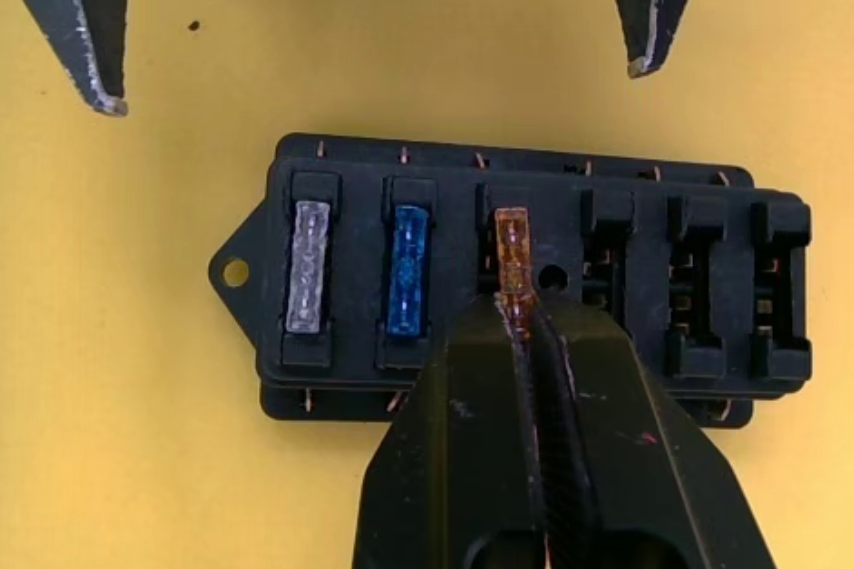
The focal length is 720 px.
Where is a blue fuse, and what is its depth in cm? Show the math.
Pixel: (410, 269)
Endpoints: (404, 338), (413, 206)
Apparent span = √((413 − 404)² + (338 − 206)²) = 132 px
Physical span ≈ 2.0 cm
Distance from the camera = focal length × physical span ÷ apparent span = 720 × 2.0 ÷ 132 = 10.9 cm
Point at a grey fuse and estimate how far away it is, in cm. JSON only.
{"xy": [309, 265], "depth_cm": 10.8}
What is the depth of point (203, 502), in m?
0.13
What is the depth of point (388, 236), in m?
0.11
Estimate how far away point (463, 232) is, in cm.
11.3
